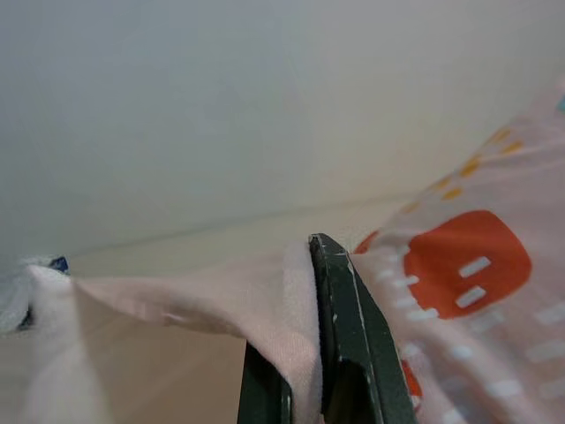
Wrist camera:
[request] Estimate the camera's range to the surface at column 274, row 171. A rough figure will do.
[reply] 892mm.
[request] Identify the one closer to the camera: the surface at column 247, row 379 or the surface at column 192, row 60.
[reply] The surface at column 247, row 379.
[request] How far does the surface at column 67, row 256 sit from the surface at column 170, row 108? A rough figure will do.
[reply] 418mm.
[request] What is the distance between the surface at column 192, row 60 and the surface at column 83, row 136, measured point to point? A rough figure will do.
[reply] 293mm.
